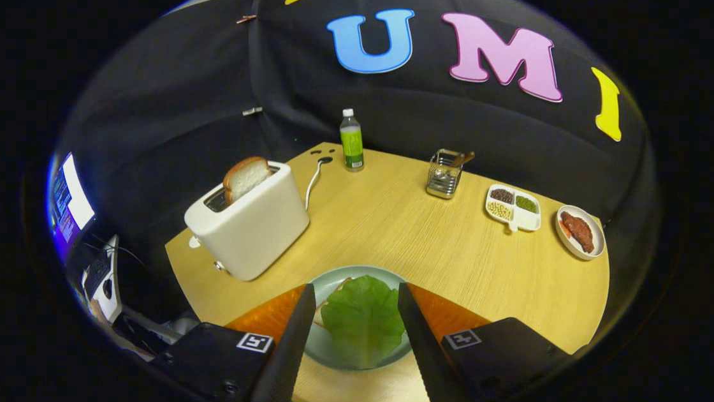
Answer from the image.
Between the plate at (327, 283) and the spot at pixel (376, 151), the one that lies farther from the camera is the spot at pixel (376, 151).
The toaster at (250, 226) is at a depth of 31.1 cm.
Measured from the camera, the spot at pixel (298, 219) is 41.4 cm away.
